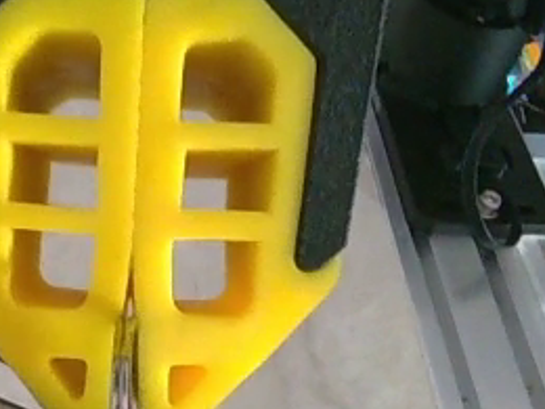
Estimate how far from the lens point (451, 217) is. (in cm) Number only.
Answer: 40.1
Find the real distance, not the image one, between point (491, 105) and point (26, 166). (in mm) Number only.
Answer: 363
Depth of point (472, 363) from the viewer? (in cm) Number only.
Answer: 35.9
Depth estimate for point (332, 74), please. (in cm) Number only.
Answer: 9.4
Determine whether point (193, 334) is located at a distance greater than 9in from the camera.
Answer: Nope
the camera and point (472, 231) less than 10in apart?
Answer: Nope
